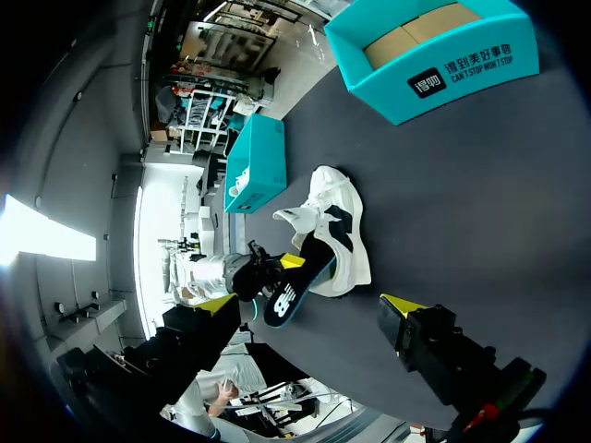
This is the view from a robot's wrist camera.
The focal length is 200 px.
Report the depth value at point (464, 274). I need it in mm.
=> About 222 mm.
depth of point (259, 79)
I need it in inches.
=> About 107.2 in.
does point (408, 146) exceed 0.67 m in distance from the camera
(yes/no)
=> No.
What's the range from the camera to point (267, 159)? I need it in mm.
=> About 621 mm.
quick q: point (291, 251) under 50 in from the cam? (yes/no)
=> Yes.
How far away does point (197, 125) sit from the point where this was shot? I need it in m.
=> About 3.148 m.
